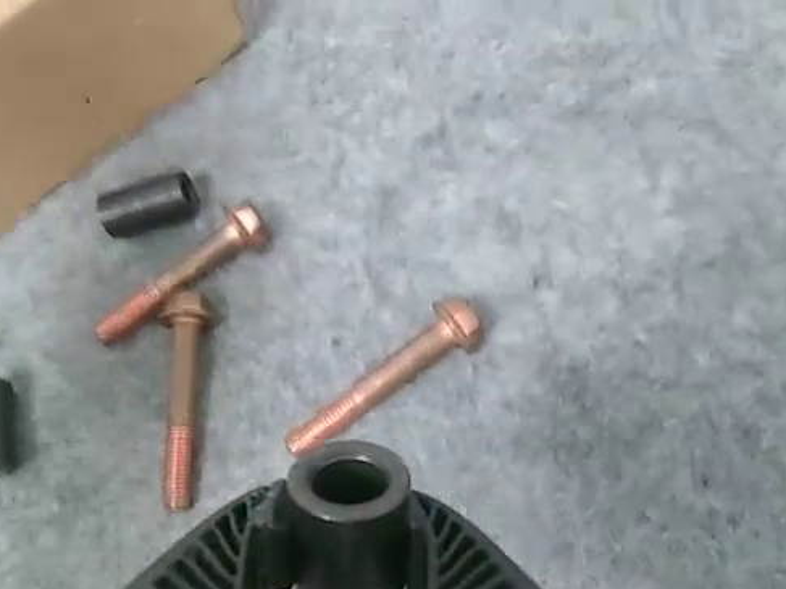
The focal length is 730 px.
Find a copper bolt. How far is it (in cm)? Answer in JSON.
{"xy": [457, 330], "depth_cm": 23.1}
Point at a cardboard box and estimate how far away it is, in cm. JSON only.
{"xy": [23, 87], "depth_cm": 26.1}
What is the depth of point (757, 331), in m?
0.226
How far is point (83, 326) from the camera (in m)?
0.279
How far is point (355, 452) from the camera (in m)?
0.121
